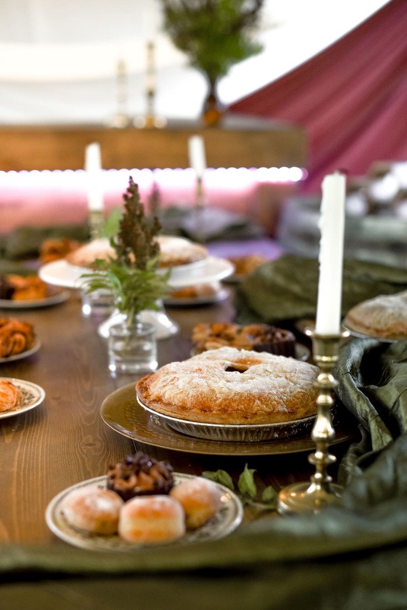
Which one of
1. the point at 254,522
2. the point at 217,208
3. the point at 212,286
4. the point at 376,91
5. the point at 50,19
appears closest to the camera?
the point at 254,522

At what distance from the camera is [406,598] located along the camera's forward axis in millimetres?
654

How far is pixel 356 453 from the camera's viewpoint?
0.90m

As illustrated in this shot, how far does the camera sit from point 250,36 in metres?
3.47

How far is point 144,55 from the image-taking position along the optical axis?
16.4ft

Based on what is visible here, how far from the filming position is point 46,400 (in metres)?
1.21

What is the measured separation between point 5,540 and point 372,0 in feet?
7.10

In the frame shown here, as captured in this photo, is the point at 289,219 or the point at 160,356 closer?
the point at 160,356

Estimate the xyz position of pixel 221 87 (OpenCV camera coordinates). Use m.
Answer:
(0.12, -1.48, 5.04)

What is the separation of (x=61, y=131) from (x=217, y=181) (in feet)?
2.50

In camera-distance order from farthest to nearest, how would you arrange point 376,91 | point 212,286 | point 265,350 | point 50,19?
point 50,19
point 376,91
point 212,286
point 265,350

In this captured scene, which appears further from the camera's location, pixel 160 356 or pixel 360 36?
pixel 360 36

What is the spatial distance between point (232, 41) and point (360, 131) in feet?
4.19

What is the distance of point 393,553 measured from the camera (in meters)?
0.66

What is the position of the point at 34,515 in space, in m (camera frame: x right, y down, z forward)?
(-0.19, 0.23, 0.82)

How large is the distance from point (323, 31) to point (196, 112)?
1.24 m

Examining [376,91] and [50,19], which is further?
[50,19]

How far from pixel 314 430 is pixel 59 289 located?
138cm

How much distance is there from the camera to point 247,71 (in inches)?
192

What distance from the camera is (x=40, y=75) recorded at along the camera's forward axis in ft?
16.5

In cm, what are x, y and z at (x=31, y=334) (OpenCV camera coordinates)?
(-34, 6, 148)

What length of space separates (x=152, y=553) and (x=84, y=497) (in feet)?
0.49

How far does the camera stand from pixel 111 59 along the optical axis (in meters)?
5.02
